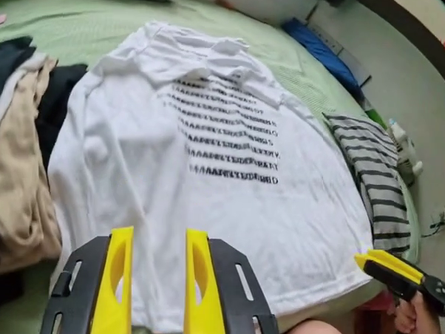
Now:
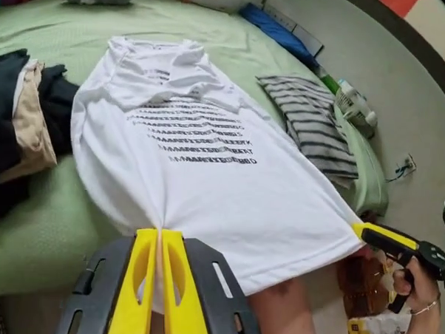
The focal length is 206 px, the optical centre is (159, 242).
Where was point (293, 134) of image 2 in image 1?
[366, 204]
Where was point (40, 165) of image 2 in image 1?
[35, 257]
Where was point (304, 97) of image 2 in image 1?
[376, 152]
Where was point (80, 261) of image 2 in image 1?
out of view
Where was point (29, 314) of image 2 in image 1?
out of view
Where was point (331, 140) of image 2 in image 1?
[398, 210]
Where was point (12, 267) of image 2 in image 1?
out of view
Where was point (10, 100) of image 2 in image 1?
out of view
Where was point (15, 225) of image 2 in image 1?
out of view
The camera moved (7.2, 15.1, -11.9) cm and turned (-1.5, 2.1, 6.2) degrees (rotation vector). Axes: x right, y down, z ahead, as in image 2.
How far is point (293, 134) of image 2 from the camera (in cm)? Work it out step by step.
In image 1: (366, 204)
Lens distortion: too large to triangulate
Estimated depth ≈ 44.7 cm
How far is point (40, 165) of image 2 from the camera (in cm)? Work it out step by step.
In image 1: (35, 257)
Lens distortion: too large to triangulate
Estimated depth ≈ 29.2 cm
